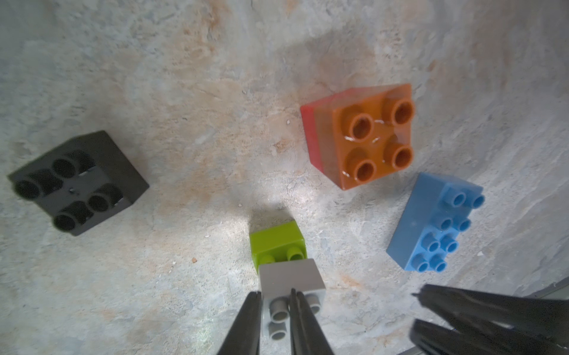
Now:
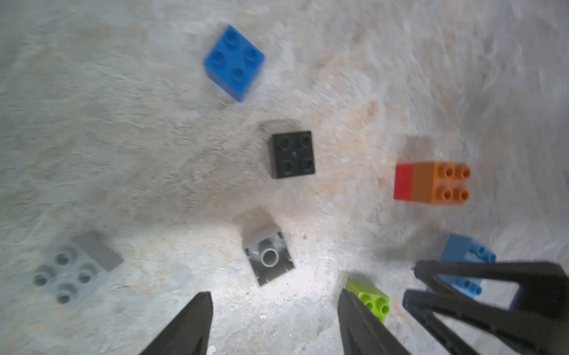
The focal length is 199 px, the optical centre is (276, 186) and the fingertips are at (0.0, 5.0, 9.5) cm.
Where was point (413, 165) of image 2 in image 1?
[314, 110]
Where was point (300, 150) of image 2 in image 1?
[80, 182]
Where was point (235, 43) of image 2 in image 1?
out of view
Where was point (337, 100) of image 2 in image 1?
[129, 26]
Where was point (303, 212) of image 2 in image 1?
[174, 235]
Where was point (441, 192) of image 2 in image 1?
[352, 170]
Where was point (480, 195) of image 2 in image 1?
[472, 93]
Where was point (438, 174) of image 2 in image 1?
[343, 134]
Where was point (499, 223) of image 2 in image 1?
[506, 127]
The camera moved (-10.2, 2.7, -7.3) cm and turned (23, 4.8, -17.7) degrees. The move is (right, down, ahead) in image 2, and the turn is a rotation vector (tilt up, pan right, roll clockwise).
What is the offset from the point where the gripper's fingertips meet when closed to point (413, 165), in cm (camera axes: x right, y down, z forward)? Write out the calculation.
Same point in image 1: (314, 110)
Lens distortion: small
Corrected for the turn = (314, 110) rotated by (-23, -4.8, 17.7) degrees = (303, 204)
Shift in x = 303 - 413 = -110 px
Pixels from centre = 303 - 276 = 27 px
Depth = (focal length * move right - pixels from centre * move ahead) / shift = (199 * (-10.2) - 27 * (-7.3)) / (-110) = (-2029.8 - (-197.1)) / (-110) = -1832.7 / (-110) = 16.7 cm
Right of the camera = (x - centre x) * depth / focal length = (413 - 276) * 16.7 / 199 = 11.5 cm
Down from the camera = (y - centre y) * depth / focal length = (165 - 186) * 16.7 / 199 = -1.8 cm
Offset = (right, down, depth) - fingertips = (11.5, -1.8, 16.7) - (0.0, 5.0, 9.5) = (11.5, -6.8, 7.2) cm
Is that point where the fingertips would close? no
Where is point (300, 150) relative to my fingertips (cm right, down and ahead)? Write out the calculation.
Same point in image 1: (80, 182)
Lens distortion: small
Corrected for the turn = (80, 182) rotated by (-23, -4.8, 17.7) degrees = (41, 196)
Shift in x = 41 - 300 = -259 px
Pixels from centre = 41 - 276 = -235 px
Depth = (focal length * move right - pixels from centre * move ahead) / shift = (199 * (-10.2) - (-235) * (-7.3)) / (-259) = (-2029.8 - 1715.5) / (-259) = -3745.3 / (-259) = 14.5 cm
Right of the camera ~ 1.8 cm
Down from the camera ~ -2.4 cm
Offset = (right, down, depth) - fingertips = (1.8, -2.4, 14.5) - (0.0, 5.0, 9.5) = (1.8, -7.4, 5.0) cm
Is that point where the fingertips would close? no
